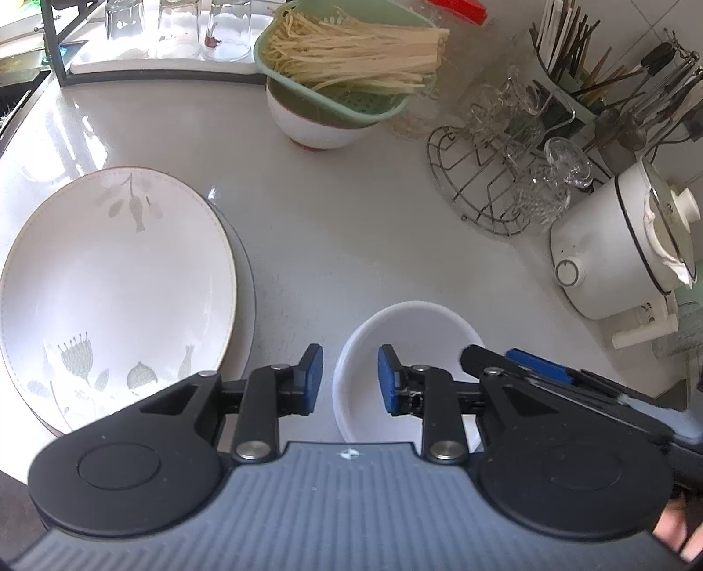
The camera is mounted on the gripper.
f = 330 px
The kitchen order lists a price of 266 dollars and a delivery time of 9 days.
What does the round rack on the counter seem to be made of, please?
Metal wire.

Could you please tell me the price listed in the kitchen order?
The listed price is 266 dollars.

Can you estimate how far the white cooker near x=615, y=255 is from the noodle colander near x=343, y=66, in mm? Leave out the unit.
356

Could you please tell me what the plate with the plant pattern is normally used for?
It is normally used for serving or eating food.

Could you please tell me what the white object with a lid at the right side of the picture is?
It appears to be a white electric cooking pot.

